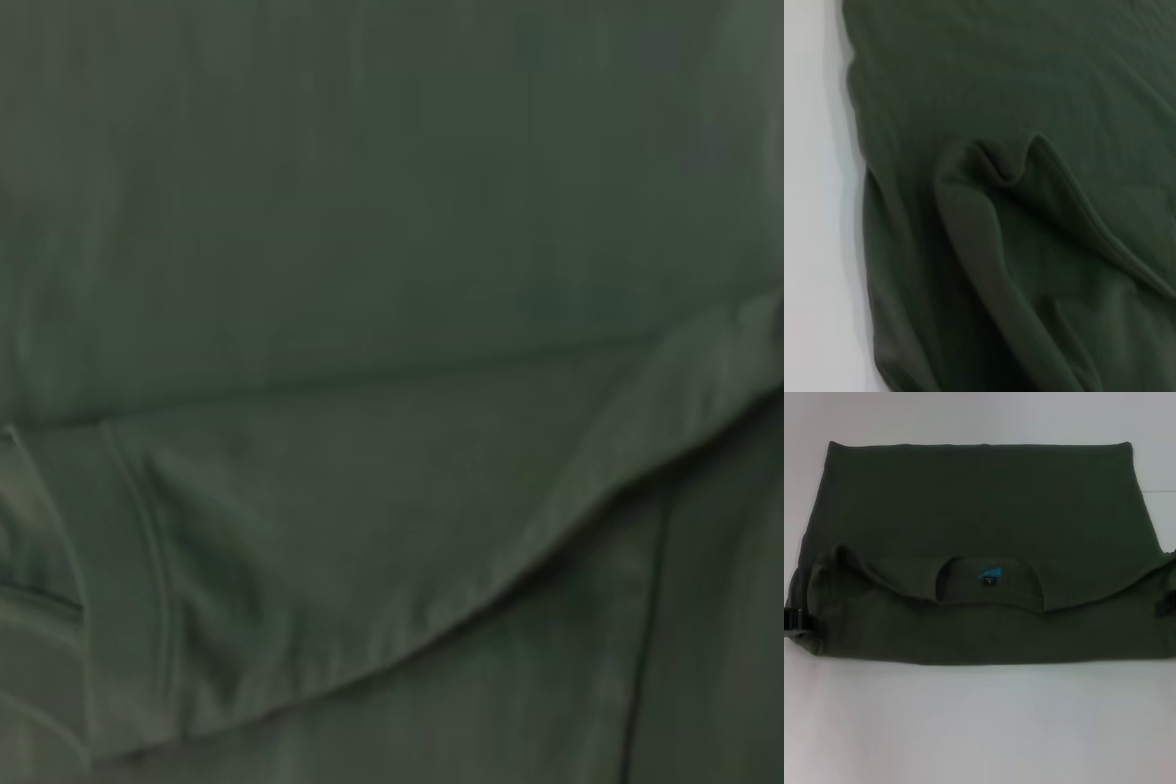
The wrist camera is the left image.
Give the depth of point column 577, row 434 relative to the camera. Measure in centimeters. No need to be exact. about 26 cm
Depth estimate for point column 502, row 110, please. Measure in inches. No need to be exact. about 11 in
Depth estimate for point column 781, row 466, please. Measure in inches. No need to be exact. about 9 in
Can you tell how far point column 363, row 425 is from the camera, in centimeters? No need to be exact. about 29 cm
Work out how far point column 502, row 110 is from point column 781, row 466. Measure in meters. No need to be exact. about 0.11 m
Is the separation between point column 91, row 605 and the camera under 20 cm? no
